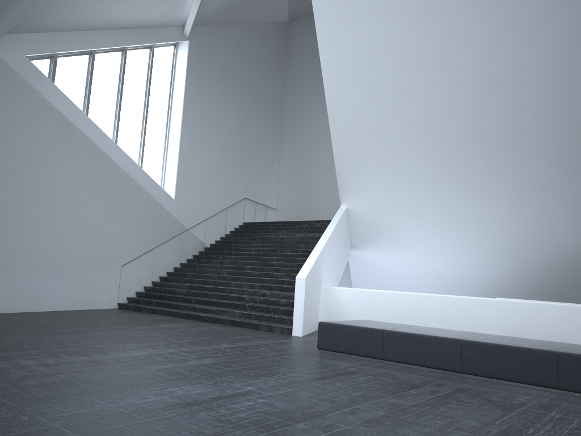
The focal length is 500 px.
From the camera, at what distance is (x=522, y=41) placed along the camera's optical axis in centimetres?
936

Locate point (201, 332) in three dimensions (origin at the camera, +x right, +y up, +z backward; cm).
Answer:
(-183, -235, -1029)

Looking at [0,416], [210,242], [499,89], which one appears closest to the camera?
[0,416]

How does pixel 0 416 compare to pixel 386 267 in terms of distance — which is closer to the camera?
pixel 0 416

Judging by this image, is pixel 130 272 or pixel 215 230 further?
pixel 215 230

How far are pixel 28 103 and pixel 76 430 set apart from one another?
34.7 feet

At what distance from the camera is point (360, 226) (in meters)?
17.0

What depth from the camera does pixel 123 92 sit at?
1608 centimetres

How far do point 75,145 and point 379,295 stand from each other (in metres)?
8.88

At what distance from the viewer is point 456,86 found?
430 inches

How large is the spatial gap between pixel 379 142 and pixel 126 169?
7.65 metres

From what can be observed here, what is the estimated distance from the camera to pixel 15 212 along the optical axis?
1185 centimetres

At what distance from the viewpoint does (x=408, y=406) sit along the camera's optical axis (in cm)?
517

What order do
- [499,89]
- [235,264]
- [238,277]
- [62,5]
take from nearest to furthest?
[499,89] → [62,5] → [238,277] → [235,264]

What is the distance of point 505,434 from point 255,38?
21711mm

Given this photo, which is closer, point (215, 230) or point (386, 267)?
point (386, 267)

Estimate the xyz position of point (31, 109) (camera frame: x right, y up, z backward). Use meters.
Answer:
(-6.29, 2.63, -12.23)

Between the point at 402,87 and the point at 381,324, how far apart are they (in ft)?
19.9

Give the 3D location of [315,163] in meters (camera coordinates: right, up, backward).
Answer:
(1.22, 2.62, -24.38)

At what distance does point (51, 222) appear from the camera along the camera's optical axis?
12.8 meters

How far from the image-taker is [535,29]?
908cm

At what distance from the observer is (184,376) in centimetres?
593

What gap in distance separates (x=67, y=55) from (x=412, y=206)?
1059 cm
